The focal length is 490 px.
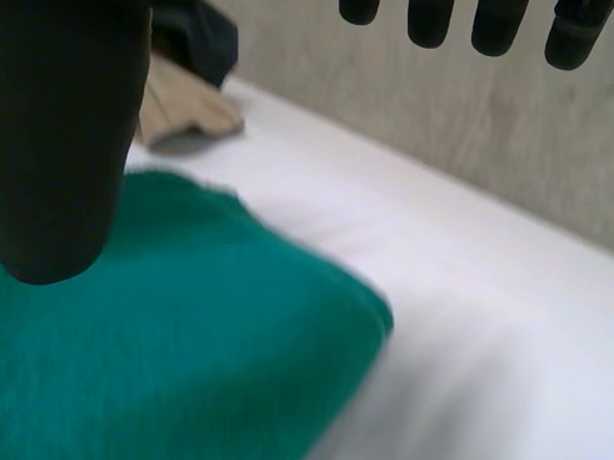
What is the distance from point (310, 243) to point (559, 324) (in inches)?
7.84

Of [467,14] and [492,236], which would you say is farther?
[467,14]

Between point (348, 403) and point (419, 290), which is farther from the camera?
point (419, 290)

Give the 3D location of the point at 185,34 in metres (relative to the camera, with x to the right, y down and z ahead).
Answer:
(-0.135, -0.220, 0.556)

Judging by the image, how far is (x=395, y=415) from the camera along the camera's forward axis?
9.56 inches

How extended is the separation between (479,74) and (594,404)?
44.0 cm

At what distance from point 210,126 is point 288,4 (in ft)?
1.19

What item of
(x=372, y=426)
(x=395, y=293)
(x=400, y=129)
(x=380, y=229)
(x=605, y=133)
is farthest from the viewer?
(x=400, y=129)

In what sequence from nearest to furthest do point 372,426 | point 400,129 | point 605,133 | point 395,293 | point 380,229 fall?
point 372,426
point 395,293
point 380,229
point 605,133
point 400,129

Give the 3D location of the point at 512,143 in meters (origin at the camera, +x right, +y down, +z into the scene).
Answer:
(0.256, -0.109, 0.597)

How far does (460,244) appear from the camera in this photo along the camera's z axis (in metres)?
0.45

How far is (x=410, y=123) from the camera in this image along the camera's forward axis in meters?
0.68

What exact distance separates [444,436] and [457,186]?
0.44 metres

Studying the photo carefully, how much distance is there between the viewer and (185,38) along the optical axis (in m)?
0.56

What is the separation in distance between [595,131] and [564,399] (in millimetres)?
373

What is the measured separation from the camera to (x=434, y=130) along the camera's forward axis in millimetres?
660

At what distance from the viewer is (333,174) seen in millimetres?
538

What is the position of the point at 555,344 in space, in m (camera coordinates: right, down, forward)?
(0.176, 0.081, 0.338)

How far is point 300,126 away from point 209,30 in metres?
0.18

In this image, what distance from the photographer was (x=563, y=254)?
50.5 cm

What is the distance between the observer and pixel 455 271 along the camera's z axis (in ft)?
1.30

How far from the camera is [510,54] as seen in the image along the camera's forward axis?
1.891 ft
